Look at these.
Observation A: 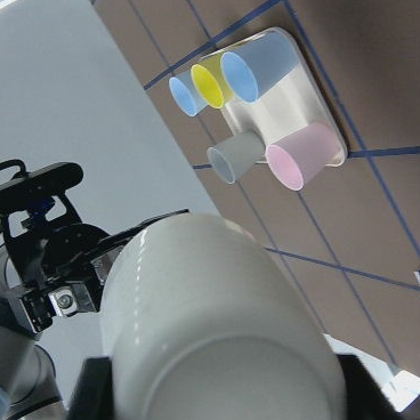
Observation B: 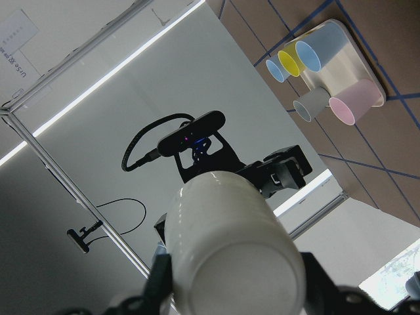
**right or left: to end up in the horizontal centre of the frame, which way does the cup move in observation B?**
left

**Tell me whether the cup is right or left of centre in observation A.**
right

